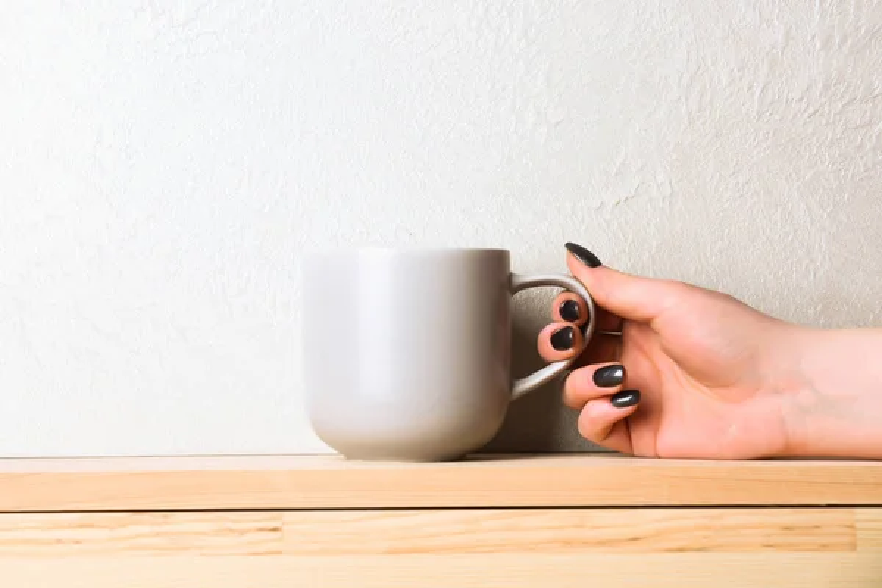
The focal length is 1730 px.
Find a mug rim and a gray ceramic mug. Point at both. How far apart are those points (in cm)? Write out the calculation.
Mug rim: pixel (403, 250), depth ≈ 70.5 cm
Gray ceramic mug: pixel (415, 349), depth ≈ 70.6 cm
Offset across the image ≈ 4.0 cm
Depth offset = 70.6 - 70.5 = 0.1 cm
Straight-line distance = sqrt(offset across the image^2 + depth offset^2) = sqrt(4.0^2 + 0.1^2) = 4.0 cm
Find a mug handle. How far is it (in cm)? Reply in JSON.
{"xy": [585, 330], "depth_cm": 75.4}
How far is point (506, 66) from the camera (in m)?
0.820
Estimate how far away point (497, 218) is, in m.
0.816
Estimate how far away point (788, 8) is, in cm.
83.0
